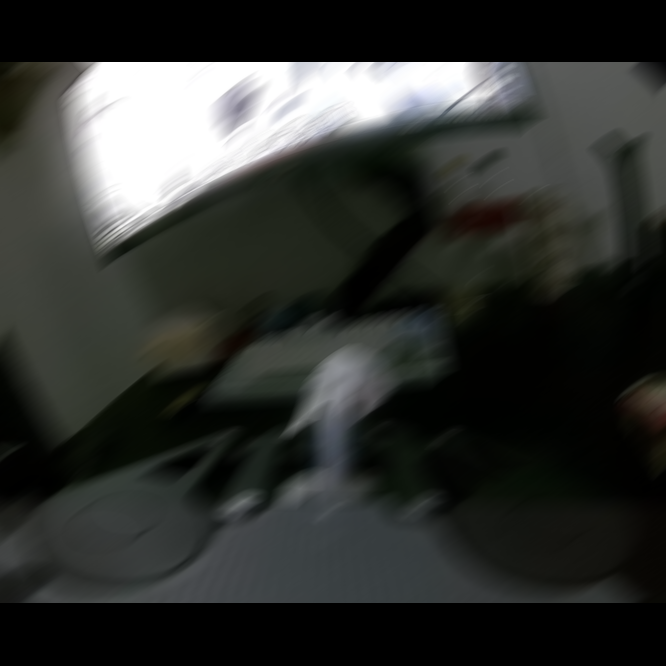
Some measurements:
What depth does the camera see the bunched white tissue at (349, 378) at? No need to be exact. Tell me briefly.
I'd estimate 5 in.
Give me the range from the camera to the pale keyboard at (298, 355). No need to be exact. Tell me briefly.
17 in from the camera.
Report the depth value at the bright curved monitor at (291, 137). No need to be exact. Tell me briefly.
Maybe 11 in.
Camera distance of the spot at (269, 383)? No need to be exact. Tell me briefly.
Looks like 16 in.
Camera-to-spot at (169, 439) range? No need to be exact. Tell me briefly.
14 in from the camera.
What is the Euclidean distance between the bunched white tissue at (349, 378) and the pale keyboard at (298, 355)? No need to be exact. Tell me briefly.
About 12 in, straight-line.
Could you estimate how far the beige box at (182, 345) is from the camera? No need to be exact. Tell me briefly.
About 21 in.
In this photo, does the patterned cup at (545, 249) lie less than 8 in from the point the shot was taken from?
No
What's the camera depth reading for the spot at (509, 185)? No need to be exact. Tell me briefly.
Roughly 18 in from the viewpoint.
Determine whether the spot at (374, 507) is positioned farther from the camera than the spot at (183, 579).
Yes
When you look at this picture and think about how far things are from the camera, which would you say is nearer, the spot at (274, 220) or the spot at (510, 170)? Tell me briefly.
Going with the spot at (510, 170).
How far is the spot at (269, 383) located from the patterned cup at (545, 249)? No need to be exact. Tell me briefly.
I'd say 18 in.
